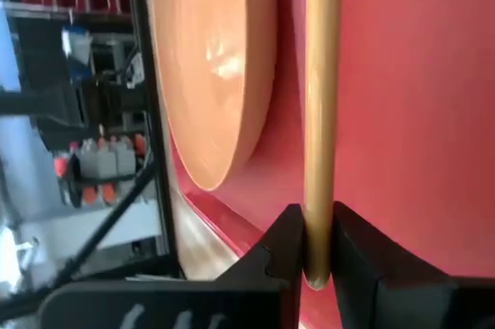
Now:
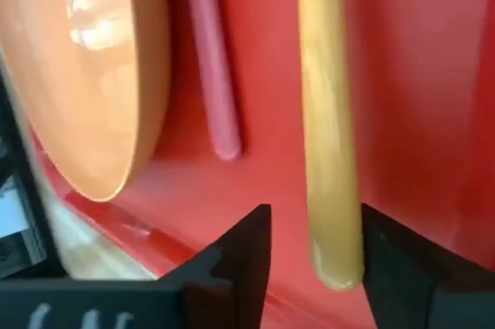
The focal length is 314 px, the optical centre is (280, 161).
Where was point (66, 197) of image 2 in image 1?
[188, 196]
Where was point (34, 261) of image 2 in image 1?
[159, 254]
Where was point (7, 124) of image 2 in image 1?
[155, 138]
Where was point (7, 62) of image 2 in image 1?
[161, 84]
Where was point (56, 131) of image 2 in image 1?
[186, 137]
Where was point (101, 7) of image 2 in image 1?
[228, 34]
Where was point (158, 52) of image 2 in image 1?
[263, 59]
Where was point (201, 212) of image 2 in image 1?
hidden
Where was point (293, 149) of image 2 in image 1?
[372, 141]
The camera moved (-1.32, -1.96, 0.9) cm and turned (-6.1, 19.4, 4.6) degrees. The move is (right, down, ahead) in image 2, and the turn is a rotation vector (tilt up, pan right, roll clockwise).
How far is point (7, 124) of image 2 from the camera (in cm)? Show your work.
Same point in image 1: (155, 138)
Lens distortion: small
Corrected for the turn = (155, 138) rotated by (6.1, -19.4, -4.6) degrees = (-1, 112)
Disparity in y = 112 - 124 = -12 px
Pixels from centre = 112 - 161 = -49 px
Depth = (focal length × move down - pixels from centre × move ahead) / disparity = (314 × (-1.96) - (-49) × 0.9) / (-12) = (-615.44 - (-44.1)) / (-12) = -571.34 / (-12) = 47.6 cm
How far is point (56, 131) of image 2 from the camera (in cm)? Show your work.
Same point in image 1: (186, 137)
Lens distortion: small
Corrected for the turn = (186, 137) rotated by (6.1, -19.4, -4.6) degrees = (45, 109)
Disparity in y = 109 - 131 = -22 px
Pixels from centre = 109 - 161 = -52 px
Depth = (focal length × move down - pixels from centre × move ahead) / disparity = (314 × (-1.96) - (-52) × 0.9) / (-22) = (-615.44 - (-46.8)) / (-22) = -568.64 / (-22) = 25.8 cm
